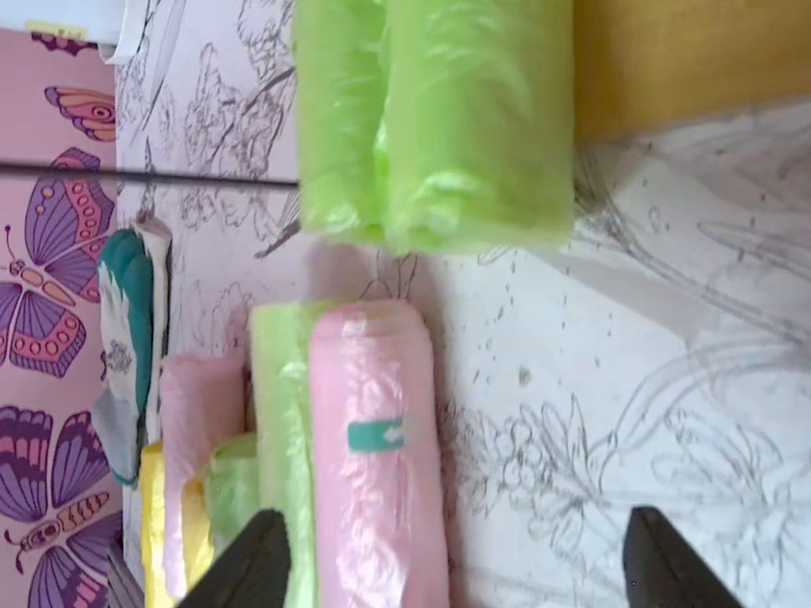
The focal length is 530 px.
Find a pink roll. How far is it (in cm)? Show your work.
Location: (380, 528)
Edge pixels: (316, 514), (441, 508)
Apparent size = sqrt((441 - 316)^2 + (514 - 508)^2) = 125 px
True size ≈ 4.6 cm
Distance = focal length * true size / apparent size = 530 * 4.6 / 125 = 19.5 cm
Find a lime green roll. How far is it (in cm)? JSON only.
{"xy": [280, 321], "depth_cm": 23.6}
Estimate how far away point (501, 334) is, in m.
0.19
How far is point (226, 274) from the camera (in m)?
0.39
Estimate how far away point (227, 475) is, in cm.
26.1
